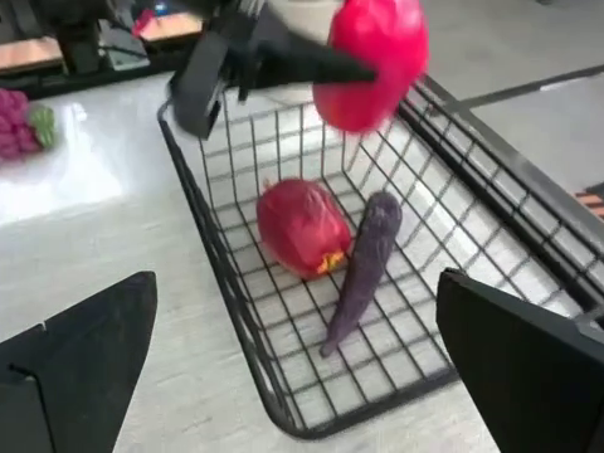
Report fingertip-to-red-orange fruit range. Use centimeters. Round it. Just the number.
23

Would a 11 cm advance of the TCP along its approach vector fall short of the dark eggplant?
Yes

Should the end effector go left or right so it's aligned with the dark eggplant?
right

